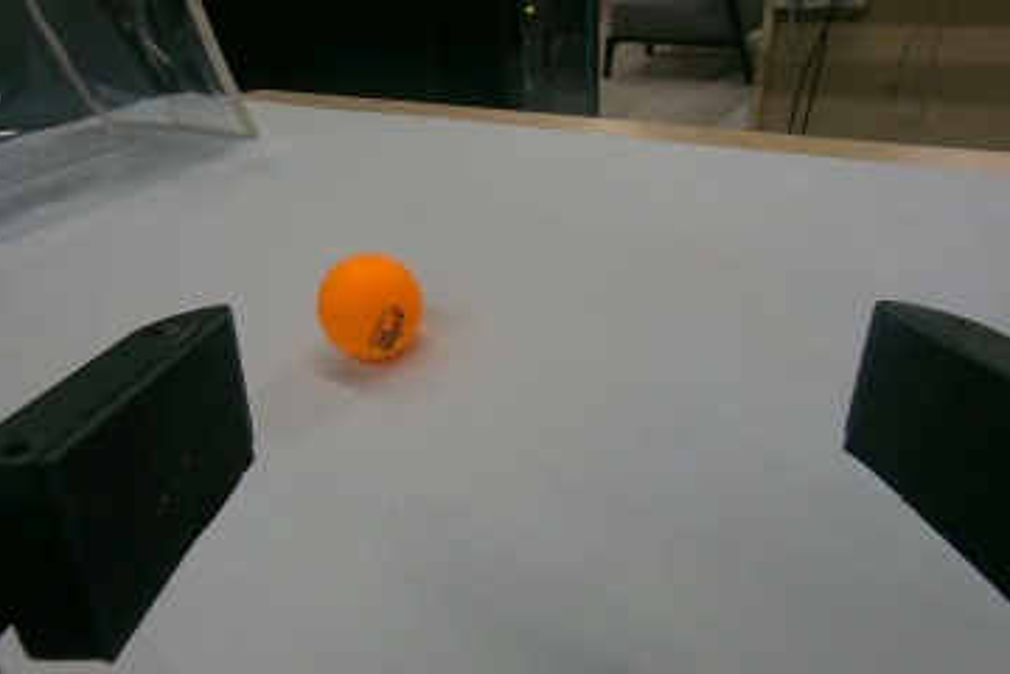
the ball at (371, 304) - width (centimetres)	4
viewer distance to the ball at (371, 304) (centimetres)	22
